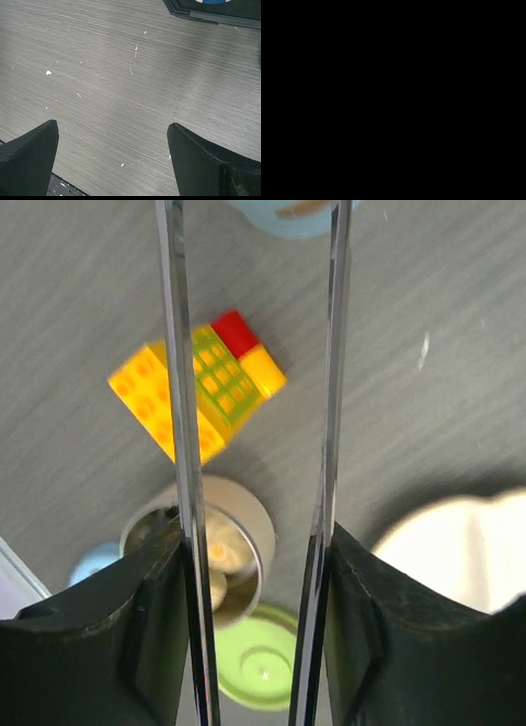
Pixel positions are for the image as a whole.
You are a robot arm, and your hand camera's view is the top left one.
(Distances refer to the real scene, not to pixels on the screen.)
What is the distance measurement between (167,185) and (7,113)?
1.068 feet

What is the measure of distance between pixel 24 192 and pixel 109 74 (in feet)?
0.71

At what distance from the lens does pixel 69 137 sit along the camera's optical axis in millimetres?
359

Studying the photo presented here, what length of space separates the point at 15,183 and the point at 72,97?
255mm

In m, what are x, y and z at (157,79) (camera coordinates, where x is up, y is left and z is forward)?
(0.023, -0.033, 0.270)

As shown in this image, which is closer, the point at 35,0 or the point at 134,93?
the point at 134,93

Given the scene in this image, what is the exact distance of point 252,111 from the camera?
239 mm

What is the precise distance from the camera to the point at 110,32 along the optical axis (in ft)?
0.91

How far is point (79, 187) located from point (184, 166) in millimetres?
319

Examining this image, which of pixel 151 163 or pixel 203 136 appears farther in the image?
pixel 151 163

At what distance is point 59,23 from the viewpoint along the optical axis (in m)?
0.30

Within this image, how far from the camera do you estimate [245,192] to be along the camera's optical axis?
6.3cm

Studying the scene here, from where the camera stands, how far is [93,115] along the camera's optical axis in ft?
1.07

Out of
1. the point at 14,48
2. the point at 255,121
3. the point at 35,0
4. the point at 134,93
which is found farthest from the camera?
the point at 14,48

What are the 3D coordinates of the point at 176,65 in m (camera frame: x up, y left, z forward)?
(0.038, -0.053, 0.257)

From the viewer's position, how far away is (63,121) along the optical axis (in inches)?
13.96

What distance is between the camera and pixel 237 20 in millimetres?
171
